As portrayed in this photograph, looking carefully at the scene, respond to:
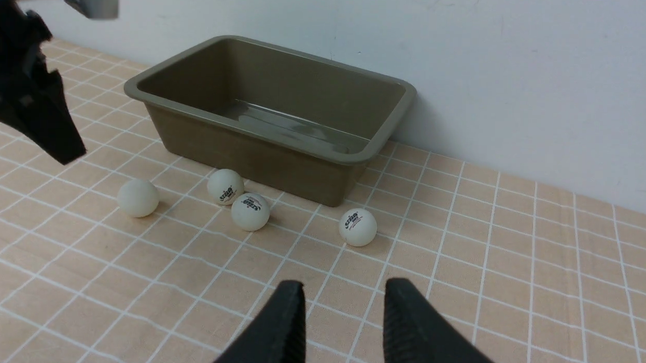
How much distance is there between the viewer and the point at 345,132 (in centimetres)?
68.4

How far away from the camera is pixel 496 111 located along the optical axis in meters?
0.610

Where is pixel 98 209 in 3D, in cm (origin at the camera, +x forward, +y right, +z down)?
(50.7, -23.9, 3.0)

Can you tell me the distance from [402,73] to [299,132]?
0.536ft

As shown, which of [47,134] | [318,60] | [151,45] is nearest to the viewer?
[47,134]

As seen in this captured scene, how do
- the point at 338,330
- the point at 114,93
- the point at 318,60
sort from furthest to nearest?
the point at 114,93 → the point at 318,60 → the point at 338,330

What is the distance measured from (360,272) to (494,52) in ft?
1.044

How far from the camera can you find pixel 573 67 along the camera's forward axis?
545 millimetres

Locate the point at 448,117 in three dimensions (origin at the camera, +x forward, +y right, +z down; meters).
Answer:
(0.641, 0.171, -0.087)

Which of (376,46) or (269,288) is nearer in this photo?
(269,288)

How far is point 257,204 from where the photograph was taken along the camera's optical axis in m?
0.481

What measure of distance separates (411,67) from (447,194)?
0.578ft

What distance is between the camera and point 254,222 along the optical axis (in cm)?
48.0

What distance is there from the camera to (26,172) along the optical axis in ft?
1.785

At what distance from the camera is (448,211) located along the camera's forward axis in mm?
562

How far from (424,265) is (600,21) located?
327 millimetres

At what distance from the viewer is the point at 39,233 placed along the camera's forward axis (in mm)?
470

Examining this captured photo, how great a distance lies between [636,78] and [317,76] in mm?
387

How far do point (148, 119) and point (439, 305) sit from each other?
1.523ft

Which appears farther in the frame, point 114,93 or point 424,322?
point 114,93

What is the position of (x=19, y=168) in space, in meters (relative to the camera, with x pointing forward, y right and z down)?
(0.548, -0.347, -0.015)

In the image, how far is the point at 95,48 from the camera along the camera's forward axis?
0.836m

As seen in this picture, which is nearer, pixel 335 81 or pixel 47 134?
pixel 47 134
